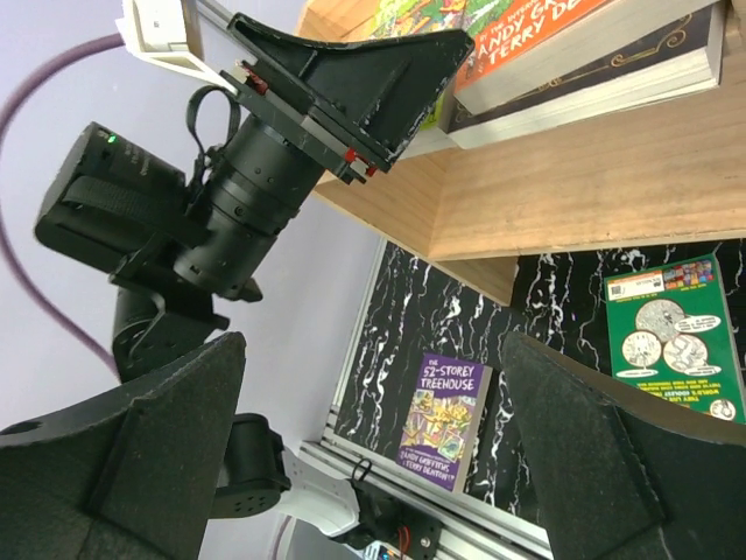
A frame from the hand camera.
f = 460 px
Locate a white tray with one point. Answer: Not in the image
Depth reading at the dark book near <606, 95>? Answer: 22.8 centimetres
